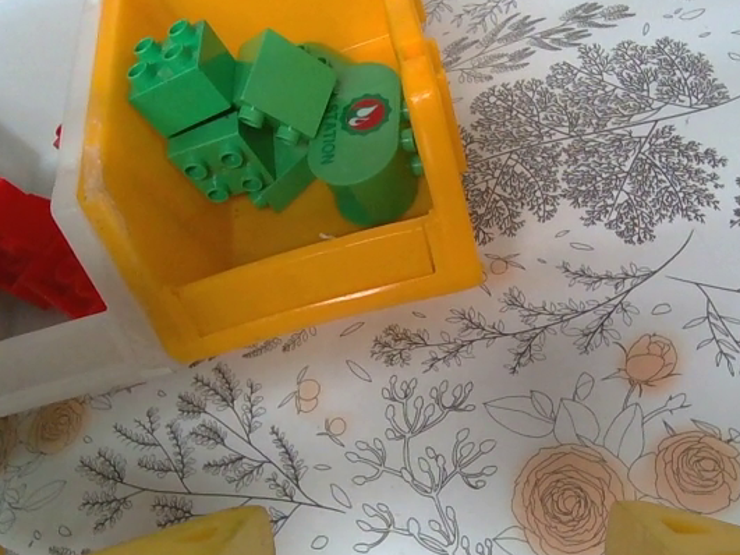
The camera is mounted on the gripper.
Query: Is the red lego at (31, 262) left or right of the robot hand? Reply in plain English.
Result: Left for the red lego at (31, 262).
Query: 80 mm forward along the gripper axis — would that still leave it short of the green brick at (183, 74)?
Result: Yes.
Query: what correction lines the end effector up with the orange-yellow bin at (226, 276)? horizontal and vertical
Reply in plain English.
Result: It needs 72 mm to the left and 6 mm up.
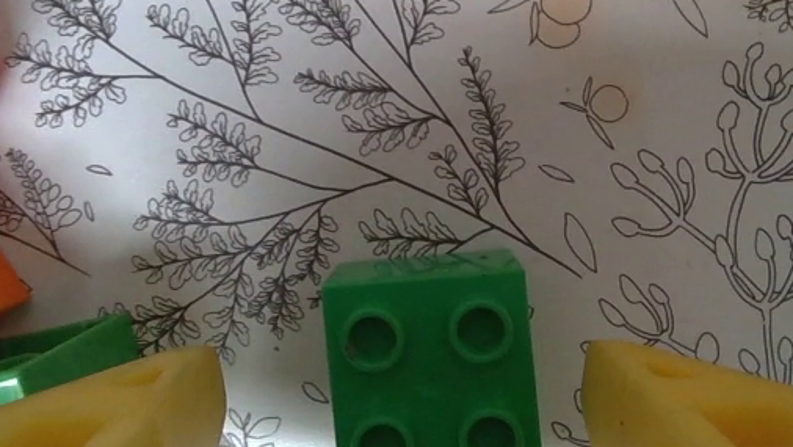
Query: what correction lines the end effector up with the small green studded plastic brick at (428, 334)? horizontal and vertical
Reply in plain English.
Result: It needs 4 mm to the right and 7 mm up.
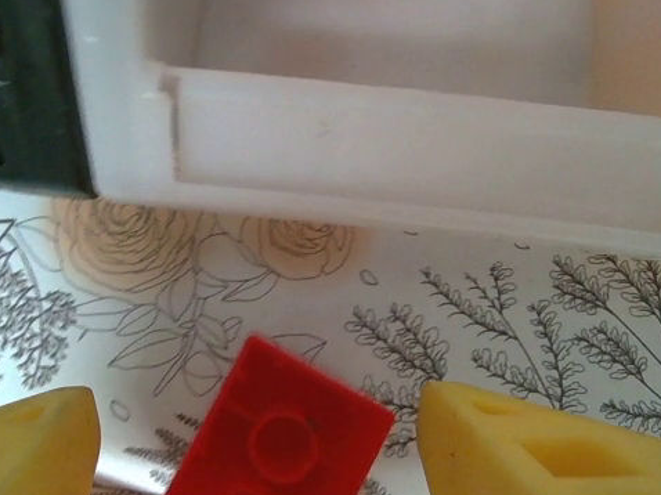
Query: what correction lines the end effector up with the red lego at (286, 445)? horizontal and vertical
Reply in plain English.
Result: It needs 5 mm to the right and 14 mm down.
